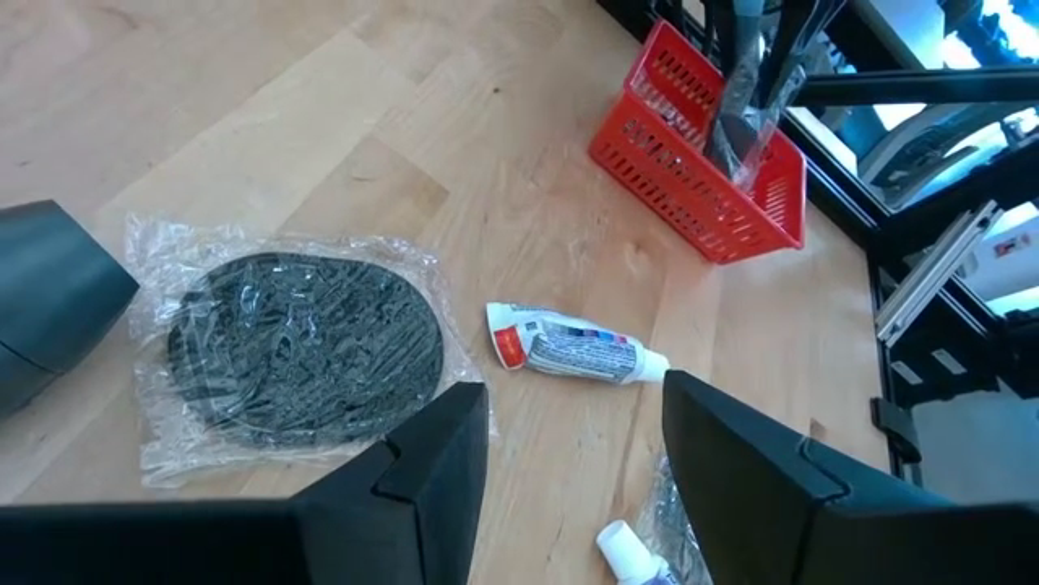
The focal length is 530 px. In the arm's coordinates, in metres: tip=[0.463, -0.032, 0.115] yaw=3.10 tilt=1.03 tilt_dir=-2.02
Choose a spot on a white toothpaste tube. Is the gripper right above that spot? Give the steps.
White toothpaste tube: at (549, 342)
Where the gripper would land: (379, 490)
Error right in the image ~ 0.063 m
Error up in the image ~ 0.070 m
Image right, in the arm's axes = (cos(yaw), sin(yaw)) = (cos(3.10), sin(3.10)) = (-0.999, 0.042)
Image up, in the arm's axes = (-sin(yaw), cos(yaw)) = (-0.042, -0.999)
Move = error right * image right + error up * image up = 0.063 * (-0.999, 0.042) + 0.070 * (-0.042, -0.999) = (-0.066, -0.067) m
Target = tip + move = (0.463, -0.032) + (-0.066, -0.067) = (0.397, -0.099) m
Distance to move = sqrt((-0.066)**2 + (-0.067)**2) = 0.094 m
Lined up (within 0.02 m)? 0.094 >= 0.02, so no
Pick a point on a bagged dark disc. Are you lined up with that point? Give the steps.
Bagged dark disc: at (304, 340)
Where the gripper would land: (379, 490)
Error right in the image ~ -0.039 m
Error up in the image ~ 0.046 m
Image right, in the arm's axes = (cos(yaw), sin(yaw)) = (cos(3.10), sin(3.10)) = (-0.999, 0.042)
Image up, in the arm's axes = (-sin(yaw), cos(yaw)) = (-0.042, -0.999)
Move = error right * image right + error up * image up = -0.039 * (-0.999, 0.042) + 0.046 * (-0.042, -0.999) = (0.037, -0.048) m
Target = tip + move = (0.463, -0.032) + (0.037, -0.048) = (0.500, -0.080) m
Distance to move = sqrt(0.037**2 + (-0.048)**2) = 0.061 m
Lined up (within 0.02 m)? 0.061 >= 0.02, so no
